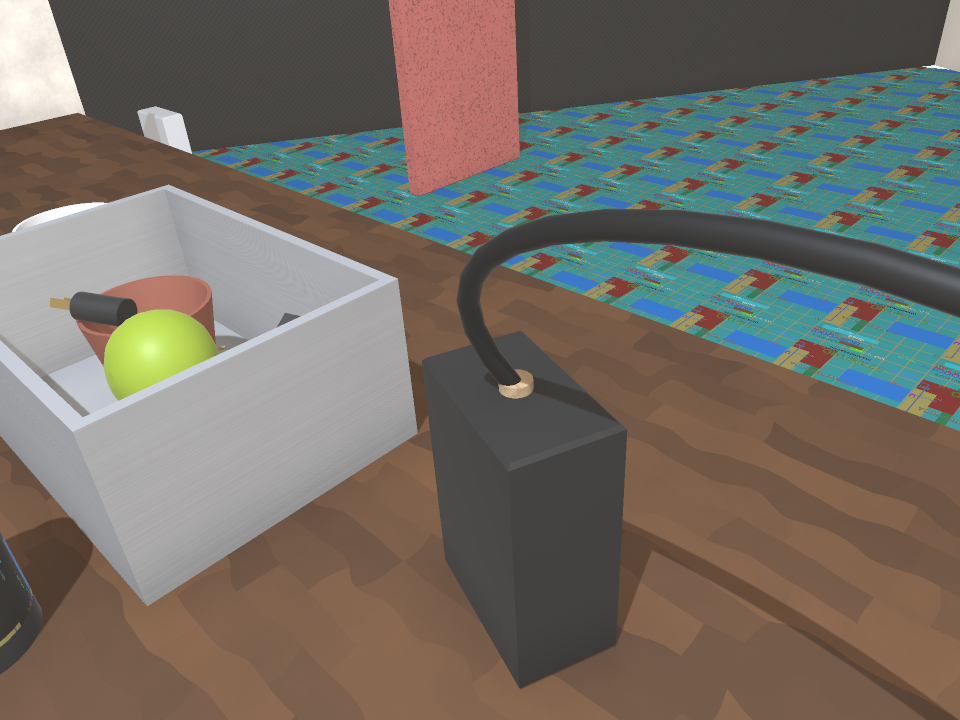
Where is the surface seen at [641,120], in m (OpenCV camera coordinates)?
(0.714, -1.059, 3.403)

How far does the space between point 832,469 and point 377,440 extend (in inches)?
11.44

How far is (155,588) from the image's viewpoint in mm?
421

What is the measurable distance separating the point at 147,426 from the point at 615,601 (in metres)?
0.245

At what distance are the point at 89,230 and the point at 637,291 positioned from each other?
1600mm

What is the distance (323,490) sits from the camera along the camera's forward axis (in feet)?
1.607

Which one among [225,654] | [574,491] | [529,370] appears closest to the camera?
[574,491]

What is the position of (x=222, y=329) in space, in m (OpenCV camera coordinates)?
(-0.227, -0.027, 0.678)

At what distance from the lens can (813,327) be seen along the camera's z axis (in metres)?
1.830

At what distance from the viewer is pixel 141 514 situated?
1.309 ft

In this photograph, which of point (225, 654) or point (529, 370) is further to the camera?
point (225, 654)

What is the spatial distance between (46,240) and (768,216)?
2.227 m

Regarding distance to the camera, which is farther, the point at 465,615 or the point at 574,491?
the point at 465,615

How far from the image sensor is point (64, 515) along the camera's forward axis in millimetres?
488

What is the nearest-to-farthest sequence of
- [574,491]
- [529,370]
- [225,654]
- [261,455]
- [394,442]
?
[574,491] < [529,370] < [225,654] < [261,455] < [394,442]

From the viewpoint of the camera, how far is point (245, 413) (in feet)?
1.396

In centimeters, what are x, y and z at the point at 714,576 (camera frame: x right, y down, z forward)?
(12.7, 11.7, 41.5)

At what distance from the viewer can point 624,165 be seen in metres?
2.904

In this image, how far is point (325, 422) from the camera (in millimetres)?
471

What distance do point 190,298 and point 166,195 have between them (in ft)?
0.403

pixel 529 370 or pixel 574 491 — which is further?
pixel 529 370

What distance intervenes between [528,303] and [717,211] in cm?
196.4

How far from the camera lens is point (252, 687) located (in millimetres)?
374
